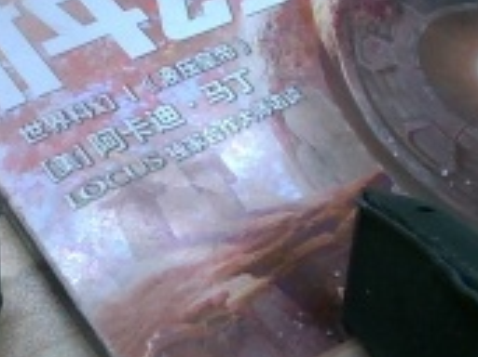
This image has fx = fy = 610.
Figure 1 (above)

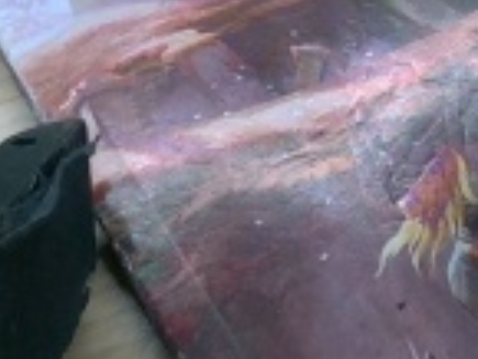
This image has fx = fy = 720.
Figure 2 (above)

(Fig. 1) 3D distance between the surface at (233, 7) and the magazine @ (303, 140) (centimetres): 4.3
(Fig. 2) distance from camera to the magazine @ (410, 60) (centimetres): 11.4
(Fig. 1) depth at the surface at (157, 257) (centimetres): 10.8
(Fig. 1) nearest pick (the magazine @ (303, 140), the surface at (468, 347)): surface at (468, 347)
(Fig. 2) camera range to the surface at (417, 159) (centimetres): 10.3
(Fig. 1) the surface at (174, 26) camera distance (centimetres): 14.5
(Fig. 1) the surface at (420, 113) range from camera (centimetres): 14.7
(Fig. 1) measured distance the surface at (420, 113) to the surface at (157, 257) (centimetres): 7.2
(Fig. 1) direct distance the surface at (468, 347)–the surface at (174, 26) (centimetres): 9.9
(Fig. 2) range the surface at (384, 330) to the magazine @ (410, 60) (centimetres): 4.5
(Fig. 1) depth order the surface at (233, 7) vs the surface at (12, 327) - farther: surface at (233, 7)
